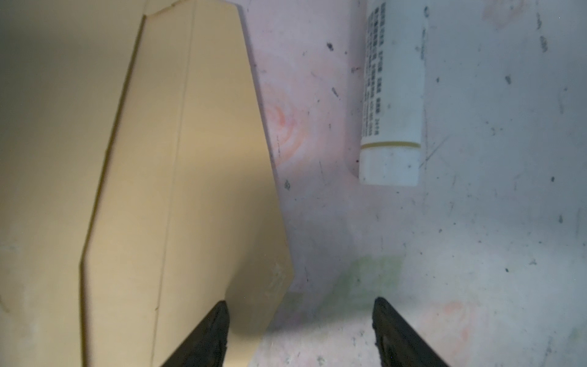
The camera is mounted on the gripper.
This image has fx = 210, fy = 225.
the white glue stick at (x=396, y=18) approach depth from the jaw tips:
3.8 cm
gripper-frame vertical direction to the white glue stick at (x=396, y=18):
up
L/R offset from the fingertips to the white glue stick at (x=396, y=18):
right 4.0 cm
